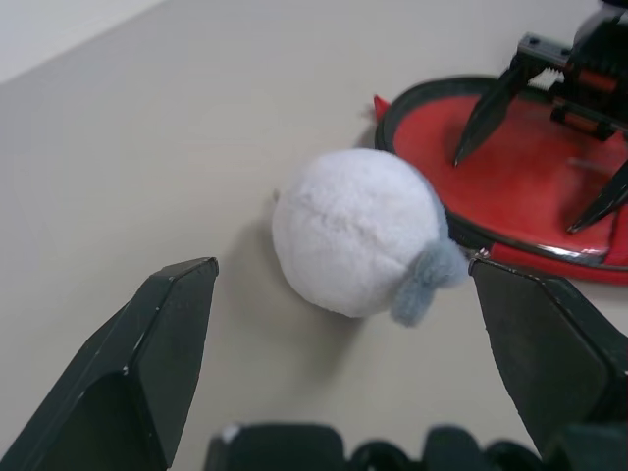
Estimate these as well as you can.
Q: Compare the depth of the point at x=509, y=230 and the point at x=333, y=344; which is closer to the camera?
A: point at x=333, y=344
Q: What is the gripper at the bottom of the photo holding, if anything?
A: Nothing, its fingers are open
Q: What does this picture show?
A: A fluffy white and grey plush toy sits on a pale surface between two dark gripper fingers, with a red, black-rimmed round object and another black gripper behind it.
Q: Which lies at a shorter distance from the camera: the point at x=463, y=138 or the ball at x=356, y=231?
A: ball at x=356, y=231
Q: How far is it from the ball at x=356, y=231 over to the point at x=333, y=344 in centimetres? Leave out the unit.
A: 7.0
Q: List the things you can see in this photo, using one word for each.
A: plush, gripper, disc, table
